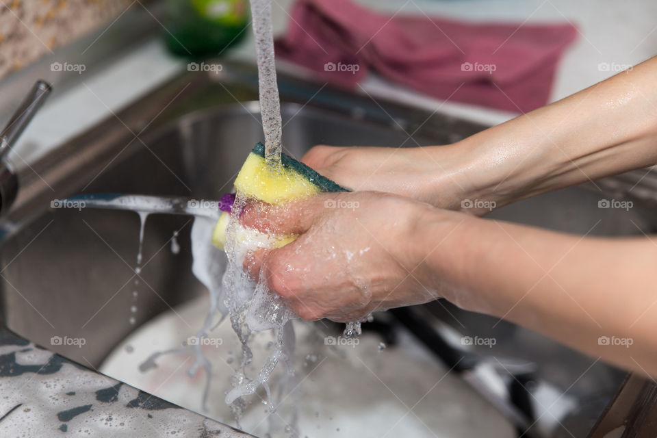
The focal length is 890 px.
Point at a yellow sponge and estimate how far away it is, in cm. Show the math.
Position in the image: (272, 192)
Edge pixels: (212, 235), (309, 168)
Size in the image = √((309 - 212)² + (235 - 168)²) = 118 px
Actual size ≈ 6.3 cm
Distance from the camera = focal length · actual size / size in the image = 890 · 6.3 / 118 = 47.5 cm
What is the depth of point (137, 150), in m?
0.623
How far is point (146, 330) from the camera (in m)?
0.624
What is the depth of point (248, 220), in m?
0.475
